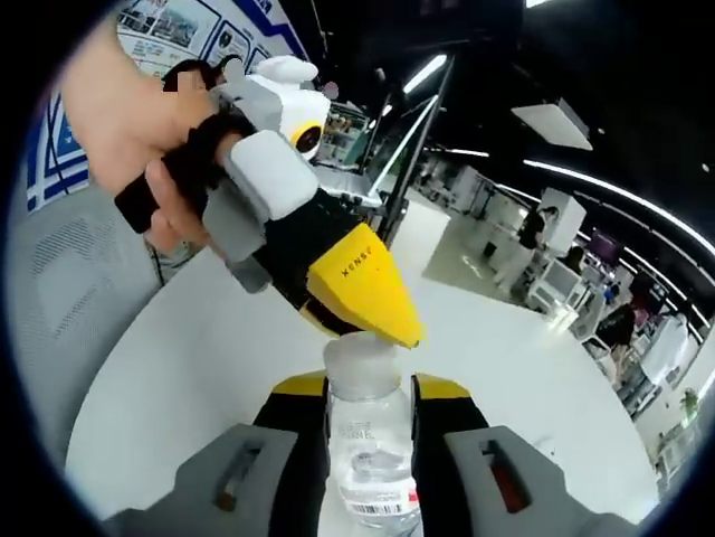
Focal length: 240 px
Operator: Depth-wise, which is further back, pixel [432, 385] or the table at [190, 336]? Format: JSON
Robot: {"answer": "table at [190, 336]"}
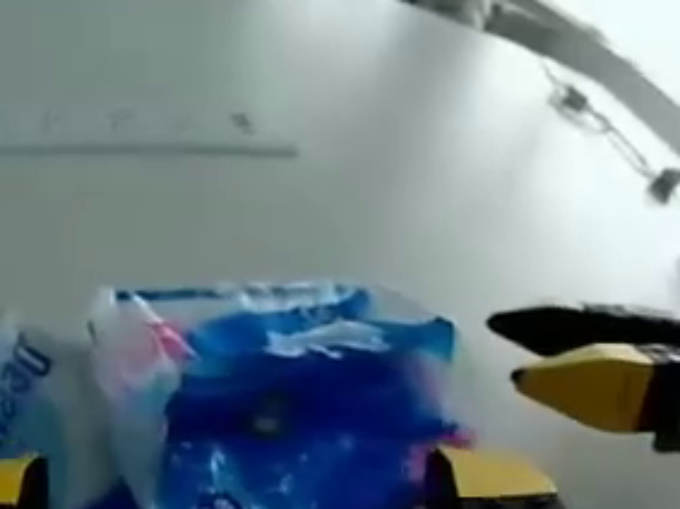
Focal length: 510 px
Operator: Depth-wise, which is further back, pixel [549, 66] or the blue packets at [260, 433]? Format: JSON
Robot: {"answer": "pixel [549, 66]"}
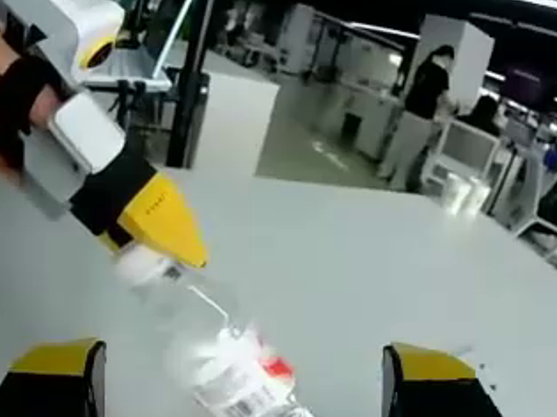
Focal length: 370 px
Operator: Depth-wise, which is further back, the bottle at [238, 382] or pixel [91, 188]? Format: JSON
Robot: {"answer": "bottle at [238, 382]"}
